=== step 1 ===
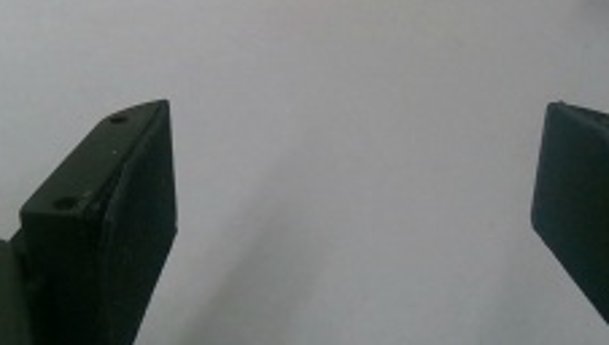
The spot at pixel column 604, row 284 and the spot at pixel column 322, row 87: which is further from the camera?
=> spot at pixel column 322, row 87
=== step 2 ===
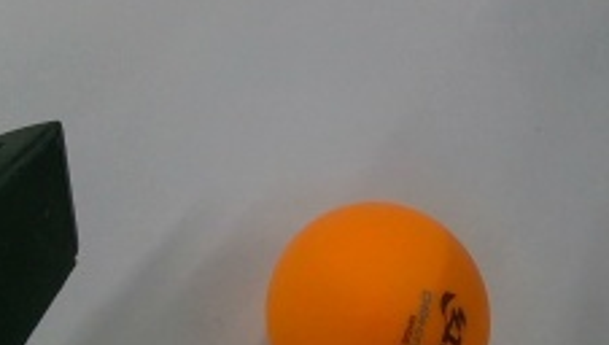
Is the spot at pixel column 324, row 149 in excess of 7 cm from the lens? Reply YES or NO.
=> YES
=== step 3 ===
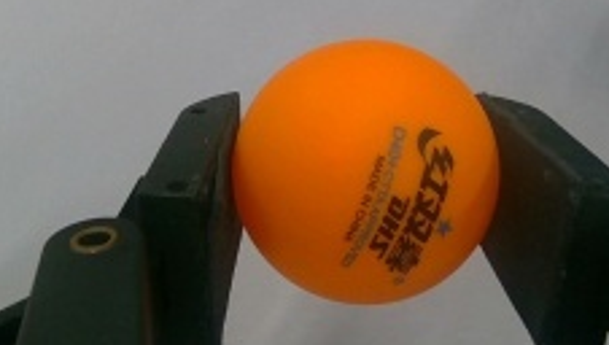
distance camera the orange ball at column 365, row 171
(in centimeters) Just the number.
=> 7.9
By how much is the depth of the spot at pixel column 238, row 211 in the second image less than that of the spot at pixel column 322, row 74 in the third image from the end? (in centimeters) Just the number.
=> 6.0
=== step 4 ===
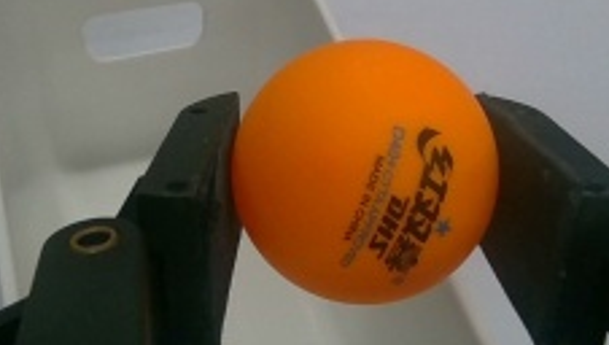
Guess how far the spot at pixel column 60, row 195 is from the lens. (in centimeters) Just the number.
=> 23.0
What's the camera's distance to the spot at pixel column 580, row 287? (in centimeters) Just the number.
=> 7.7
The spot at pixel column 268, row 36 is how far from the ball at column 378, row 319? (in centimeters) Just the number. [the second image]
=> 10.3
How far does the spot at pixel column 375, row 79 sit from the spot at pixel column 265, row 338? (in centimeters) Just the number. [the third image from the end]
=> 8.1
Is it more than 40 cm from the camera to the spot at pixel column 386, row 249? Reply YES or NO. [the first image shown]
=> NO
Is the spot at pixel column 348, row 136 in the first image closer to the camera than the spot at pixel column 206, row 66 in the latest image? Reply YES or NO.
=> YES
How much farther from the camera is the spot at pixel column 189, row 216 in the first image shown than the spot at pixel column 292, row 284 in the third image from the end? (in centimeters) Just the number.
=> 5.7
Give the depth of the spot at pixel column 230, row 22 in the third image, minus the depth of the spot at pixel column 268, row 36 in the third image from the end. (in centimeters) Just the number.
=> 4.5
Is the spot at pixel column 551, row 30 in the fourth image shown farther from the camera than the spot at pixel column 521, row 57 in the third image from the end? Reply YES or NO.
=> YES
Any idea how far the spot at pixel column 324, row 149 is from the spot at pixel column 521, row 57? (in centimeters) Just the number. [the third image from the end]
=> 7.6
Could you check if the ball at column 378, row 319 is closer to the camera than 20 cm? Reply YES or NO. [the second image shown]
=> YES
